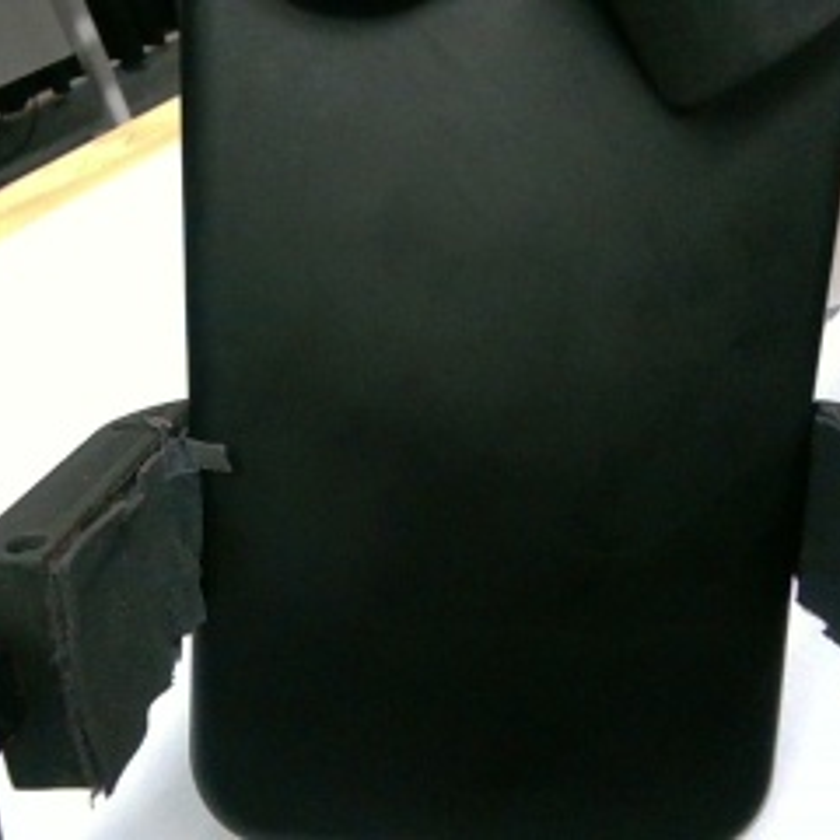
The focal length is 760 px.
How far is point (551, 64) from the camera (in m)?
0.078
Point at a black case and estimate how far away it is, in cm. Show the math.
Position in the image: (516, 187)
Edge pixels: (194, 418), (810, 418)
Span in the image = 810 − 194 = 616 px
Physical span ≈ 7.1 cm
Distance = focal length × physical span / span in the image = 760 × 7.1 / 616 = 8.8 cm
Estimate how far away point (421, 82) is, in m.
0.080
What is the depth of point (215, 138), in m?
0.085
